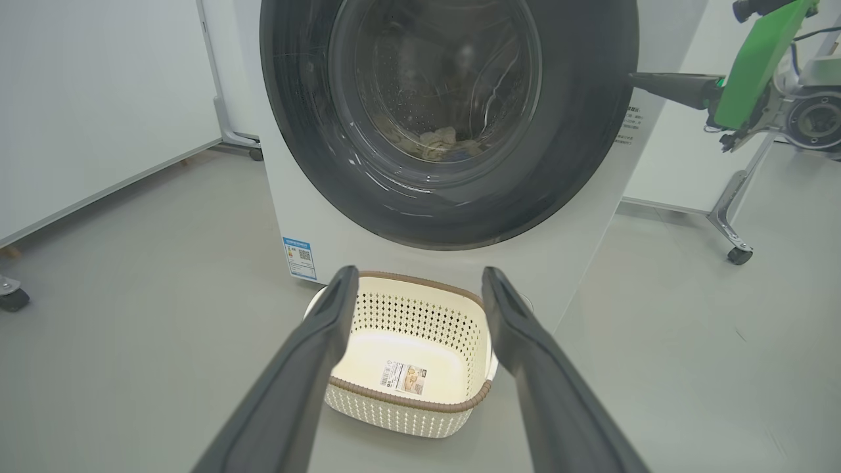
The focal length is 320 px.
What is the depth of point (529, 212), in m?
0.43
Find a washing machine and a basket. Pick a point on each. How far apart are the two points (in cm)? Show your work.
Washing machine: pixel (315, 216), depth ≈ 61.5 cm
Basket: pixel (407, 315), depth ≈ 62.5 cm
Gap across the image ≈ 26.1 cm
Depth gap = 62.5 − 61.5 = 1.0 cm
Distance = √(gap across the image² + depth gap²) = √(26.1² + 1.0²) = 26.1 cm
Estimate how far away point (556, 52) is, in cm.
34.1
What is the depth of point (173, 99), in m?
1.11
